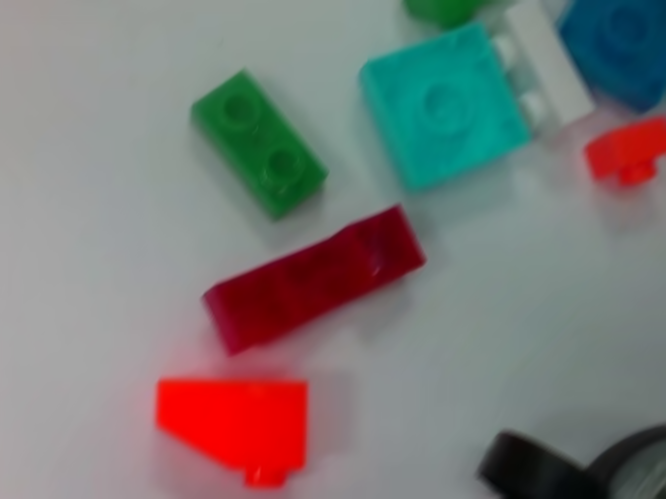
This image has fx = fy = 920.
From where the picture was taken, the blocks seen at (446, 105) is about 217 mm away.
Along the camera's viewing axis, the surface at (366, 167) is 221 mm out.
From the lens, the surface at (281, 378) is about 209 mm away.
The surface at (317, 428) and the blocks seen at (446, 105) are 81 mm apart.
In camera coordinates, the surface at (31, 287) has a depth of 204 mm.
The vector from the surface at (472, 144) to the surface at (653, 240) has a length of 55 mm.
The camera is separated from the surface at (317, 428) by 209 mm.
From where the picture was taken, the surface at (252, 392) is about 195 mm away.
